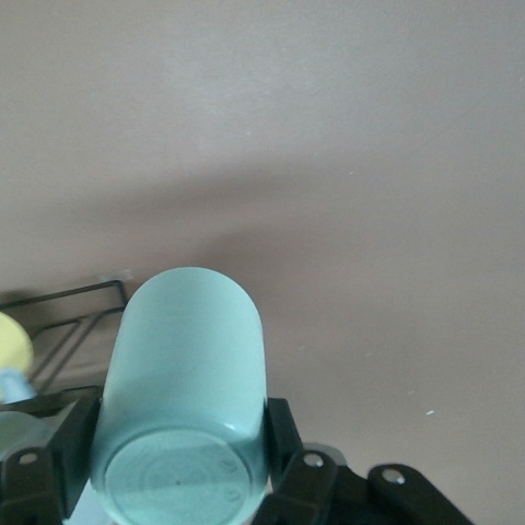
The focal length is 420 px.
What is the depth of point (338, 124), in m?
0.36
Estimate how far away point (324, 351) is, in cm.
42.8
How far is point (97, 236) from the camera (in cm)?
39.6
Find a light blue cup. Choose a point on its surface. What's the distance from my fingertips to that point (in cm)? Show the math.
Where the fingertips would meet: pixel (186, 418), depth ≈ 16.4 cm
Light blue cup: pixel (178, 456), depth ≈ 12.0 cm
Forward = object depth − fingertip depth = 12.0 − 16.4 = -4.4 cm
Right of the fingertips ≈ 0.1 cm
Down from the fingertips ≈ -0.5 cm
Distance = √(forward² + right² + down²) = √((-4.4)² + 0.1² + (-0.5)²) = 4.4 cm
